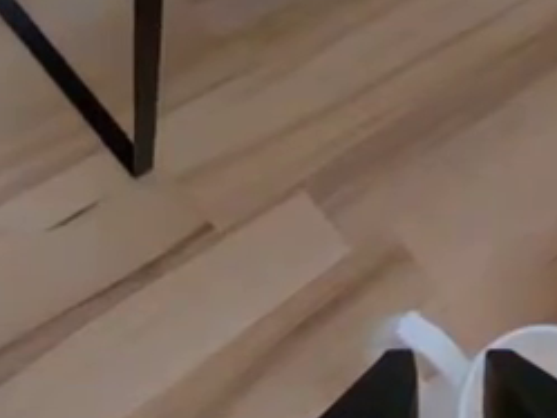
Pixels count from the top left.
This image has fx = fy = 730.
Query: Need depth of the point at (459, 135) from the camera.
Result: 16.0 inches
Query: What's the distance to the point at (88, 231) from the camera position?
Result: 13.7 inches
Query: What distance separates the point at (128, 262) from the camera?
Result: 13.6 inches
